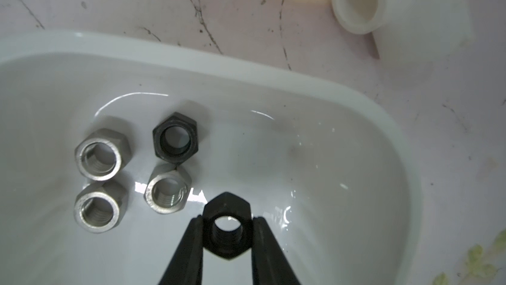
How far back from the lens is the silver nut located at <102, 153>? Tell me briefly.
11.3 cm, roughly.
Quick check: the black nut located at <175, 155> wider than 5.8 cm? (Y/N)
N
Could you estimate how far the black nut located at <175, 155> is from the camera? Tell me briefly.
Looks like 11.3 cm.
